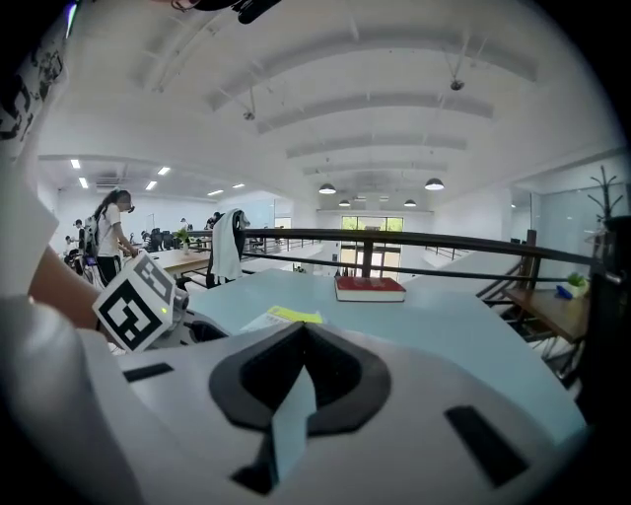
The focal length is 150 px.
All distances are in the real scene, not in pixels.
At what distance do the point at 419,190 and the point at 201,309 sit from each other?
24.254 feet

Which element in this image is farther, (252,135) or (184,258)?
(252,135)

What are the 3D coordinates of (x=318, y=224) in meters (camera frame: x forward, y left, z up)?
(6.379, -0.288, 1.195)

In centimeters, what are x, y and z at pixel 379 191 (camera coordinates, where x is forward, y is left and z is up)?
(563.8, -276.5, 249.2)

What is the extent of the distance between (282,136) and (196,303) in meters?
4.568

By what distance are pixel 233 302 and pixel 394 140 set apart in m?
5.102

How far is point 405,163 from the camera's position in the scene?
13.804 ft

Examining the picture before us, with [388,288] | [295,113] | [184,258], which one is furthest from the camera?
[295,113]

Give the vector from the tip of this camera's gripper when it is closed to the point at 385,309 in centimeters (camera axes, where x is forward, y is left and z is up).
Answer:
(37.4, -26.9, -15.1)

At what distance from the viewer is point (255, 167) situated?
3.443 metres

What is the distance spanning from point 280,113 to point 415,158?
4332 mm

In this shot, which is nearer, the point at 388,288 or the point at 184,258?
the point at 388,288

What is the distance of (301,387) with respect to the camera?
21.8cm

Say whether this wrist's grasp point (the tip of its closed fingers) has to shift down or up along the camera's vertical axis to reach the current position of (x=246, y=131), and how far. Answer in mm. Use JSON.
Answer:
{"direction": "up", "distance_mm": 2990}

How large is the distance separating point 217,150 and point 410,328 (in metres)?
3.915

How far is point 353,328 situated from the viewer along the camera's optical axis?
38.7 centimetres

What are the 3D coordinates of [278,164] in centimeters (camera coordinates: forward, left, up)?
(413.4, 103.1, 268.9)

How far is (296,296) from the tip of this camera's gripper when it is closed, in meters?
0.512

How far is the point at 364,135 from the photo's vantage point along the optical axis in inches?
134.94

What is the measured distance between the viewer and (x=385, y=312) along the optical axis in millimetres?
464

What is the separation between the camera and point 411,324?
1.235ft

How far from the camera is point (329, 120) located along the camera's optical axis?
295.8cm

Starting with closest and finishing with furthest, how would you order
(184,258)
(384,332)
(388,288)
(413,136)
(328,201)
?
(384,332) < (388,288) < (184,258) < (413,136) < (328,201)

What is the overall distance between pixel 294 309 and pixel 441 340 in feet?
1.497

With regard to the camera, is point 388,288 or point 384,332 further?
point 388,288

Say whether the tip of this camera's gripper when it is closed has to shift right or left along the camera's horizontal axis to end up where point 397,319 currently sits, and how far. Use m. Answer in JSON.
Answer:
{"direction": "right", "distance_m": 0.279}

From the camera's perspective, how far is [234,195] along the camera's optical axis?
217.67 inches
